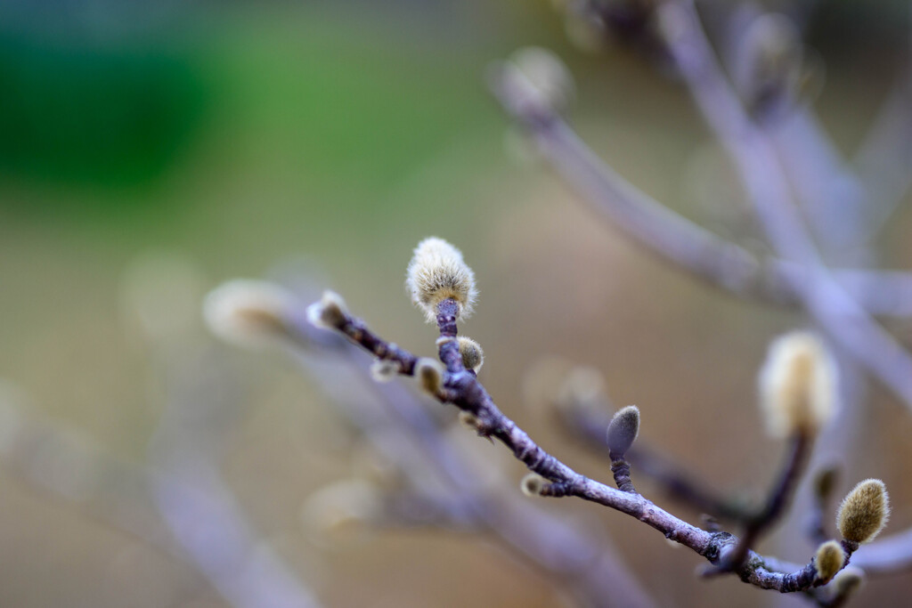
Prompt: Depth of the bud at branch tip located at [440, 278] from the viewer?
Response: 166 mm

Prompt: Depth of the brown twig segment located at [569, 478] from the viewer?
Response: 163 mm

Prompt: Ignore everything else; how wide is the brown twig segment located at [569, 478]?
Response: 5 mm

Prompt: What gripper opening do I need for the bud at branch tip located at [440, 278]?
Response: 11 mm

